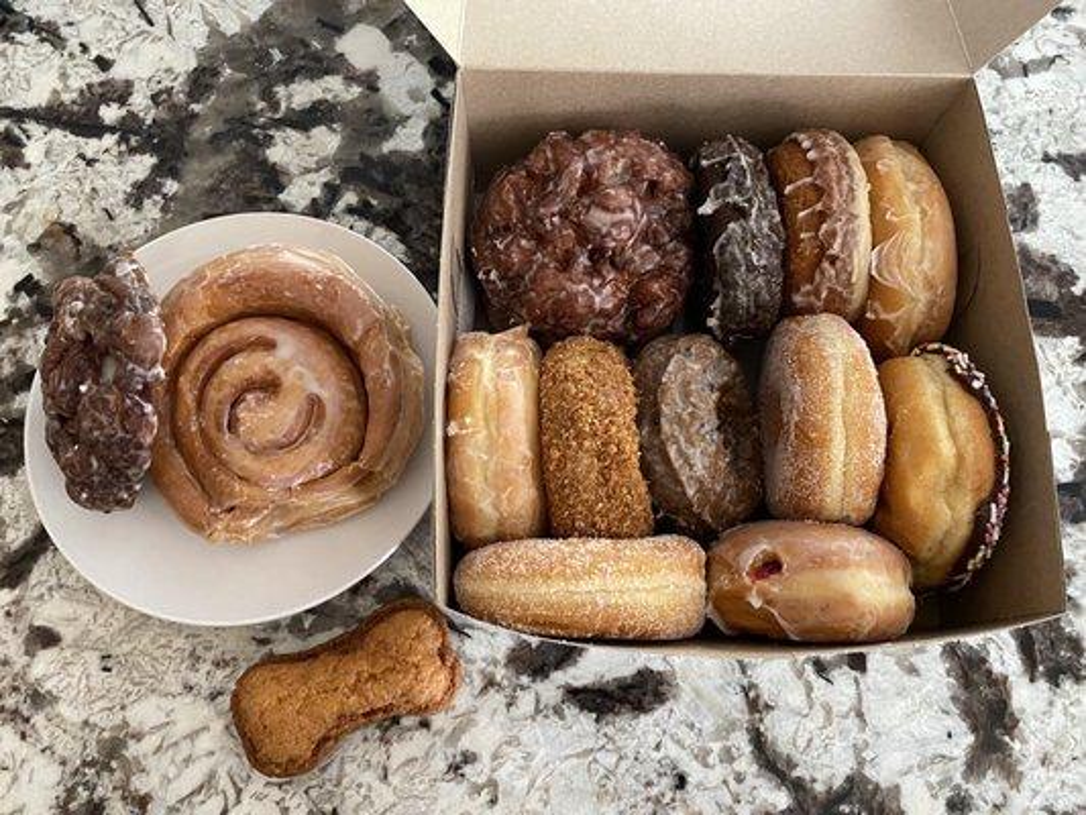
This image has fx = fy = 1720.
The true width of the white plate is 18.6 cm.
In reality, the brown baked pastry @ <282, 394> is 12.8 cm wide.
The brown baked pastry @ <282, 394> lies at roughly 73.6 cm from the camera.
